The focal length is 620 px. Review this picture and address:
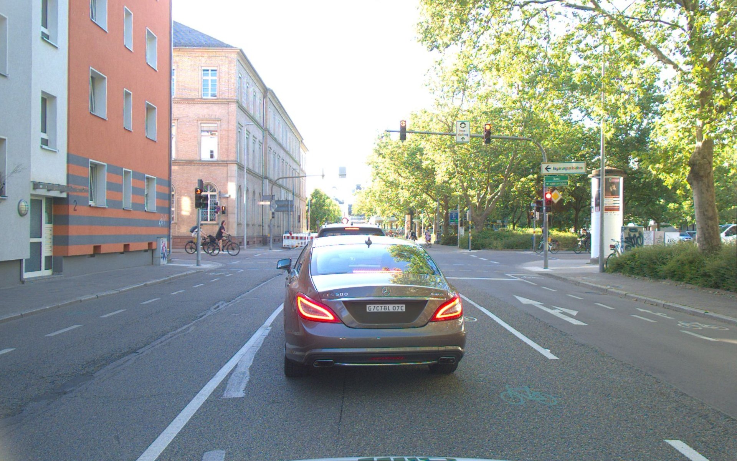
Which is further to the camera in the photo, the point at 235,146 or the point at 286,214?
the point at 286,214

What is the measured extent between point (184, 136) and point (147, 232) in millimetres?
21157

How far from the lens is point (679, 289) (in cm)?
1634

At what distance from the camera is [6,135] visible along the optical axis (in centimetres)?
1463

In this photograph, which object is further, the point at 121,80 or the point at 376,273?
the point at 121,80

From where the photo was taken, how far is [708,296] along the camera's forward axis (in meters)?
14.6

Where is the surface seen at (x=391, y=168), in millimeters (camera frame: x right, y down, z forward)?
(1967, -6377, 71871)

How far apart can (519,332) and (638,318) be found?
11.4 ft

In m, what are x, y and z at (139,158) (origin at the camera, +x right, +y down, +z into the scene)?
(-8.89, -2.44, 23.44)

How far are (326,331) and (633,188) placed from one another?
160 feet

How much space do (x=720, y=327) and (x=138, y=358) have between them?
9.39m

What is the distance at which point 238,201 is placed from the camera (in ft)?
152

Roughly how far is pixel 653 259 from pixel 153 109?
19598mm

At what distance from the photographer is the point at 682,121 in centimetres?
1674

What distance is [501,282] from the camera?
63.3 ft

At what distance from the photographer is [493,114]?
148 ft

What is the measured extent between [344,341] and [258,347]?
9.68 feet

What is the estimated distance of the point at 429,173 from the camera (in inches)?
2595

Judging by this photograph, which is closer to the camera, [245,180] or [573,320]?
[573,320]

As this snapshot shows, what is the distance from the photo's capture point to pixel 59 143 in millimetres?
17289

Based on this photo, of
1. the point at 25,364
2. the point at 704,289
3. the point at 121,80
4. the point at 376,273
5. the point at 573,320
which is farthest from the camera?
the point at 121,80

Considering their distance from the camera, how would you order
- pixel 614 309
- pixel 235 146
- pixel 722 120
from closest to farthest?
1. pixel 614 309
2. pixel 722 120
3. pixel 235 146

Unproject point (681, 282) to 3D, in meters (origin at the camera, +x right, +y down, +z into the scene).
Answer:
(8.58, 1.48, 17.29)
